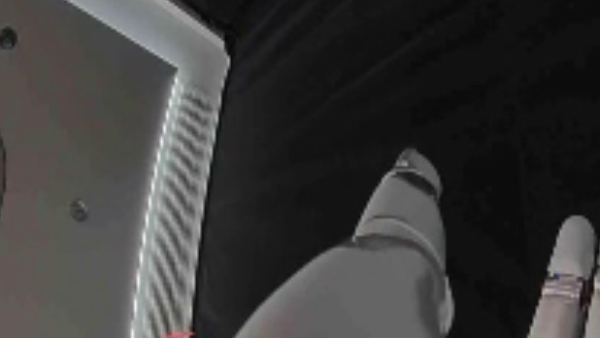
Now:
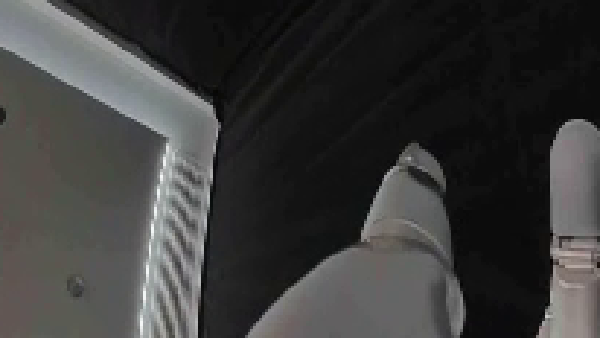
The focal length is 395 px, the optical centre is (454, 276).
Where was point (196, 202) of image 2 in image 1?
[202, 136]
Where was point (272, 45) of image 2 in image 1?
out of view
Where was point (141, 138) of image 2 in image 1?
[150, 67]
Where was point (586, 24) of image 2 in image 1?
[596, 7]
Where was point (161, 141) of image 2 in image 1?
[171, 71]
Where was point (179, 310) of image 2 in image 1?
[180, 240]
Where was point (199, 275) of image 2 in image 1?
[202, 207]
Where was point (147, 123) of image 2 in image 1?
[157, 53]
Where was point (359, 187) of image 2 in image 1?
[366, 137]
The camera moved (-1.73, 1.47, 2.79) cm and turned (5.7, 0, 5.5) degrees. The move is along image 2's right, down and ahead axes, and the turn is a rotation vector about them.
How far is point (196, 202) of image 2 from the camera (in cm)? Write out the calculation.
Same point in image 1: (202, 136)
Lens distortion: too large to triangulate
Depth ~ 132.8 cm
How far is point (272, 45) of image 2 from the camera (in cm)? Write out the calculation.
Same point in image 1: out of view, so can't triangulate
Depth ~ 130.9 cm
